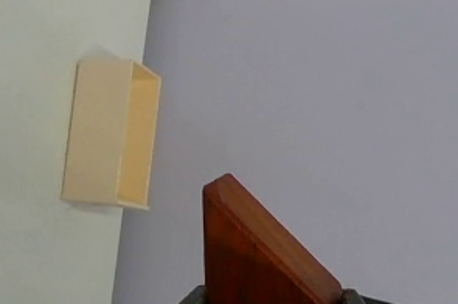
Measured side to side, is the tan cube larger than 6 cm?
Yes
What's your best estimate of how long the tan cube is? In centimetres, please.
16.5 cm
